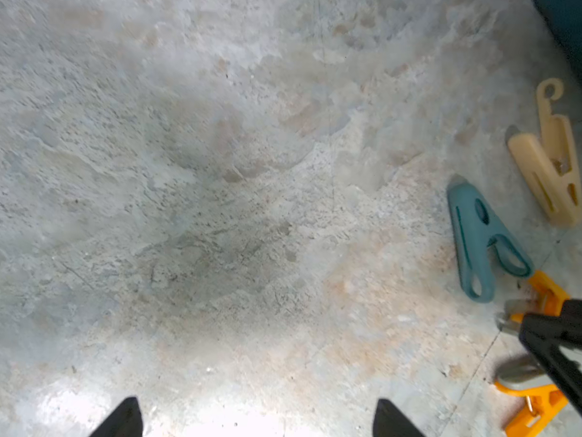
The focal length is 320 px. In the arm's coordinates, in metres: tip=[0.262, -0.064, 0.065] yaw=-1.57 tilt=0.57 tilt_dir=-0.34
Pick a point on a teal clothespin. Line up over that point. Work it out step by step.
Teal clothespin: pixel (478, 228)
Where the gripper would land: (232, 348)
Offset right in the image: about 0.124 m
Offset up in the image: about 0.053 m
Image right, in the arm's axes = (cos(yaw), sin(yaw)) = (cos(-1.57), sin(-1.57)) = (0.001, -1.000)
Image up, in the arm's axes = (-sin(yaw), cos(yaw)) = (1.000, 0.001)
Move = offset right * image right + offset up * image up = 0.124 * (0.001, -1.000) + 0.053 * (1.000, 0.001) = (0.053, -0.124) m
Goal = tip + move = (0.262, -0.064) + (0.053, -0.124) = (0.315, -0.188) m
Length of the move = sqrt(0.053^2 + (-0.124)^2) = 0.135 m
Lined up before moving (within 0.02 m)? 0.135 >= 0.02, so no
